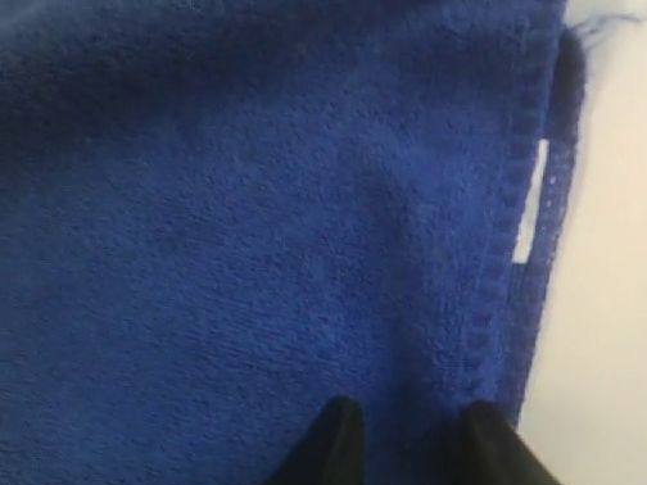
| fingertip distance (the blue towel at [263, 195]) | 6.2 centimetres |
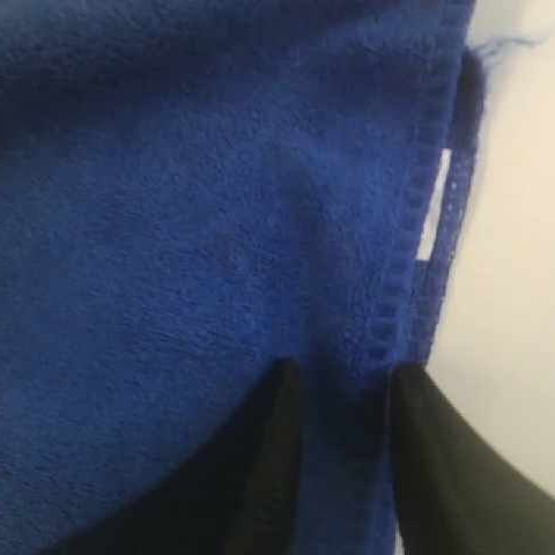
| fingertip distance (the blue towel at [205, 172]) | 6.1 centimetres |
